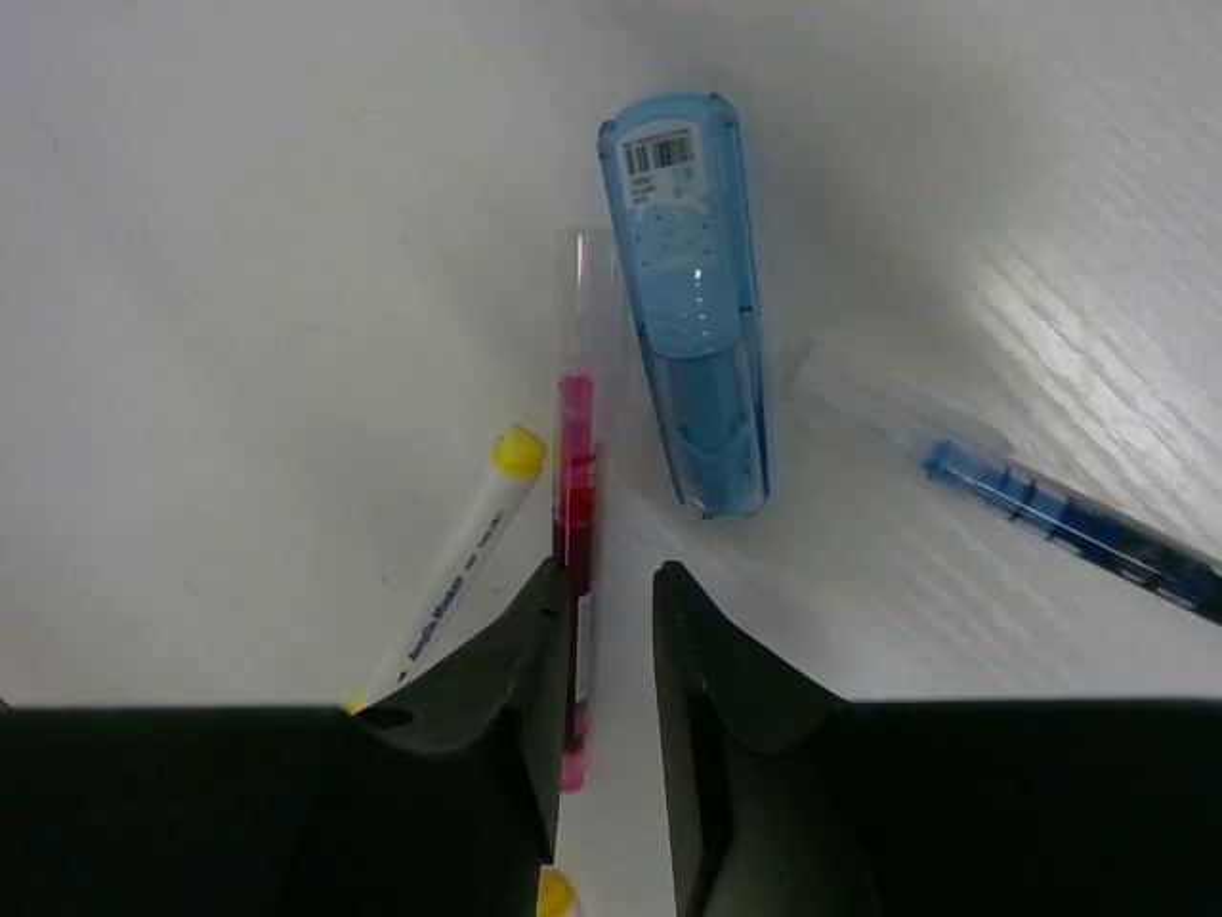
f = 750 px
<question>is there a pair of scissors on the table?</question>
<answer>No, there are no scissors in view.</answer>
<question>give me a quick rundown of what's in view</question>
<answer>A pale surface holds a few stationery-type items: a pink-red pen with a clear cap, a dark blue pen with a clear cap, a white marker with yellow ends, and a translucent blue plastic item with a barcode label. Another yellow-tipped item is partly visible at the bottom edge. The black gripper jaws come in from the bottom and hide part of the scene.</answer>
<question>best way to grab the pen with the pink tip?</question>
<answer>Pinch across its barrel, gently.</answer>
<question>how wide would u say the object seen at [692, 306] is
I need it in inches.</question>
<answer>1.0 in</answer>
